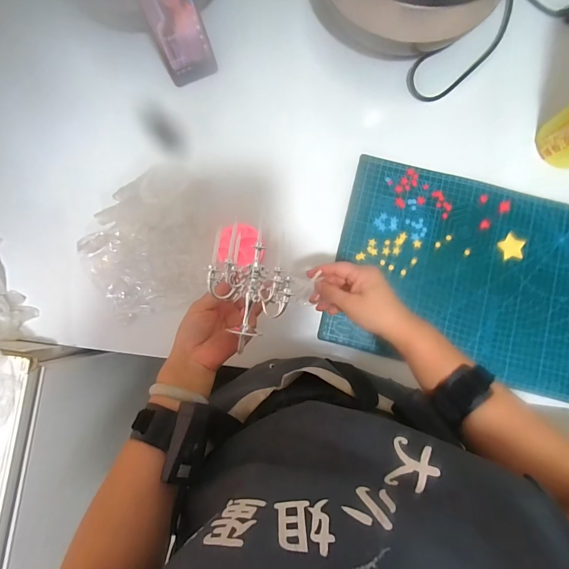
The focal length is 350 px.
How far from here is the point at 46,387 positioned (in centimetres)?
48.9

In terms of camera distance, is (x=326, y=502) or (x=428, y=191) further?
(x=428, y=191)

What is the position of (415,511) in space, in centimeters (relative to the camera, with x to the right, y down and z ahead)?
(8.0, 13.7, 21.1)

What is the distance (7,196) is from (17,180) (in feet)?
0.095

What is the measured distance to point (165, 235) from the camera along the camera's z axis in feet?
1.617

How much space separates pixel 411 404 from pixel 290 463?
5.52 inches

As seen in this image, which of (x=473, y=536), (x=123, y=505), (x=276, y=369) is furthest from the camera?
(x=276, y=369)

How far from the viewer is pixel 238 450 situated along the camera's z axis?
1.105 feet

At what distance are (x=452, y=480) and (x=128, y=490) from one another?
0.273 meters

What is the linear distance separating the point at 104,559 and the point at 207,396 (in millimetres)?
155

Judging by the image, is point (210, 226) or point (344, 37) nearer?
point (210, 226)

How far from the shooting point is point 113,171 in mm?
576

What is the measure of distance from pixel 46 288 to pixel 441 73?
77.9 centimetres

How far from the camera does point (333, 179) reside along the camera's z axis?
74.0 cm

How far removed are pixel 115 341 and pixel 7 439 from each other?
0.164 metres

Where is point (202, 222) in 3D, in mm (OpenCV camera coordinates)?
(-123, -95, 526)

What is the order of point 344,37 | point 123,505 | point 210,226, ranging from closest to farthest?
1. point 123,505
2. point 210,226
3. point 344,37

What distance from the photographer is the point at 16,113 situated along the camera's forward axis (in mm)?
537

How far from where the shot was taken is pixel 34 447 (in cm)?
47.6

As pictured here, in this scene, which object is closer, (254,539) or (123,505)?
(254,539)

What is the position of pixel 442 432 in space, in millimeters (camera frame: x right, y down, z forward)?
(155, 145, 339)

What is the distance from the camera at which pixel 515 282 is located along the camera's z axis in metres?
0.534

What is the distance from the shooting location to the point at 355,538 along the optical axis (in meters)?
0.205
